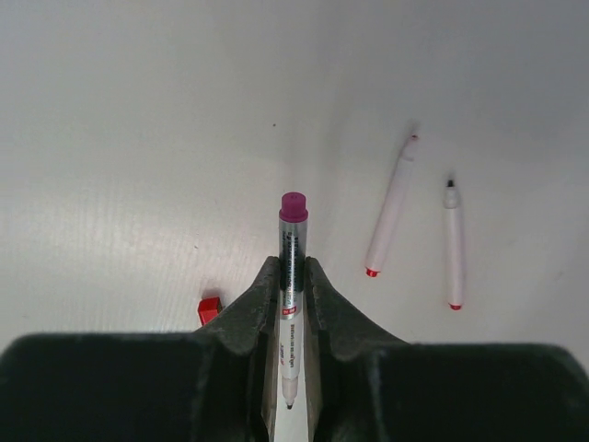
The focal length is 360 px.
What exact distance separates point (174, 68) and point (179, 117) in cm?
2.3

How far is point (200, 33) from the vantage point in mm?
165

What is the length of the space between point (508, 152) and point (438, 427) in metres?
0.207

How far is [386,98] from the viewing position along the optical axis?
183 mm

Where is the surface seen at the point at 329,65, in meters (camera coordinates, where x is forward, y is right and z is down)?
(0.175, 0.016, -0.076)

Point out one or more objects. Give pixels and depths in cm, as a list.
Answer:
- red cap (209,308): 21.2 cm
- magenta-ended pen (293,241): 13.4 cm
- dark-tipped pen (453,250): 21.7 cm
- white table (110,138): 18.0 cm
- red-tipped pen (392,207): 20.4 cm

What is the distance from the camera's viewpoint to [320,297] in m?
0.100

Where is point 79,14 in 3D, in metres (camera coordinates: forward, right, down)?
(0.159, -0.097, -0.092)

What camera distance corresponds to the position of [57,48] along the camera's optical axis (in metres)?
0.163

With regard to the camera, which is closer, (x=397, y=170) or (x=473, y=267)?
(x=397, y=170)

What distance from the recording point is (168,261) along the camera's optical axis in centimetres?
20.7

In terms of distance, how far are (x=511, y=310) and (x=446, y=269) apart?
6.2 cm

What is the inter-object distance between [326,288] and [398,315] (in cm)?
14.7

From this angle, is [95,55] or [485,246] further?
[485,246]

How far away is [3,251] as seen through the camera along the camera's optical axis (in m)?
0.197

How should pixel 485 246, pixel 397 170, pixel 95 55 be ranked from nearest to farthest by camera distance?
pixel 95 55
pixel 397 170
pixel 485 246

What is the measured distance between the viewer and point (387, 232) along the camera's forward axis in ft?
0.686

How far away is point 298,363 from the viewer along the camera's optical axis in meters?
0.181
